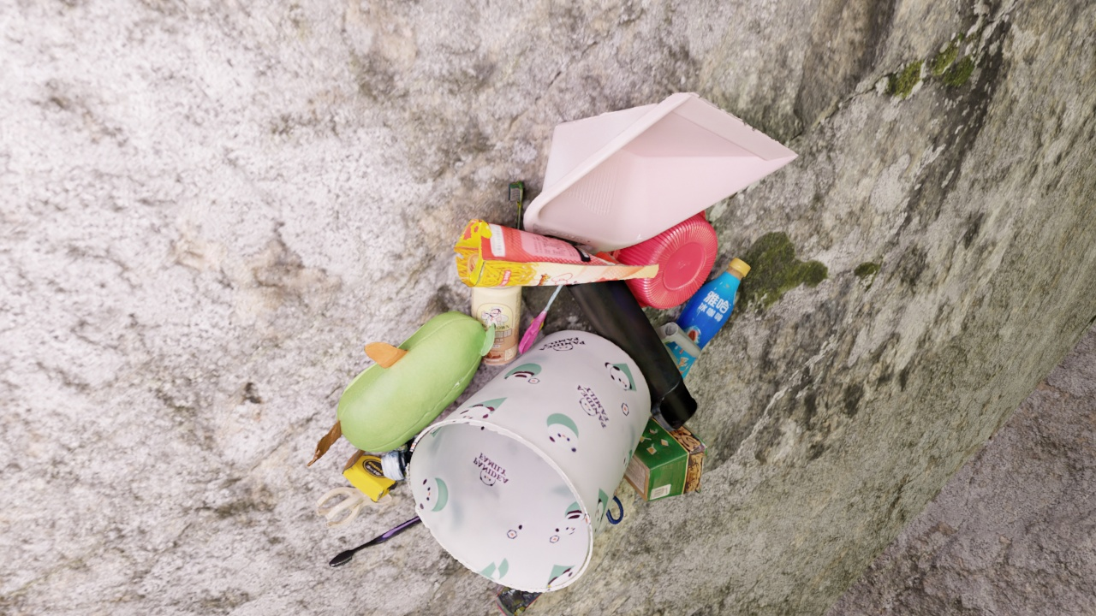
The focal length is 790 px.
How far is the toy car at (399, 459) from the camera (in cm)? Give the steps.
Endpoints: (400, 446), (400, 482)
Physical size ~ 4.4 cm
Size in the image = 482 - 446 = 36 px
Distance = focal length * physical size / size in the image = 790 * 4.4 / 36 = 96.6 cm
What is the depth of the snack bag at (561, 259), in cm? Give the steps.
Endpoints: (456, 266), (658, 266)
Physical size ~ 22.7 cm
Size in the image = 658 - 456 = 202 px
Distance = focal length * physical size / size in the image = 790 * 22.7 / 202 = 88.8 cm
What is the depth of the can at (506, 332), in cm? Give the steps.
Endpoints: (496, 287), (494, 366)
Physical size ~ 9.4 cm
Size in the image = sqrt((496 - 494)**2 + (366 - 287)**2) = 79 px
Distance = focal length * physical size / size in the image = 790 * 9.4 / 79 = 94.0 cm
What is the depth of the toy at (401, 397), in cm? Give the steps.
Endpoints: (462, 312), (310, 464)
Physical size ~ 24.3 cm
Size in the image = sqrt((462 - 310)**2 + (464 - 312)**2) = 215 px
Distance = focal length * physical size / size in the image = 790 * 24.3 / 215 = 89.3 cm
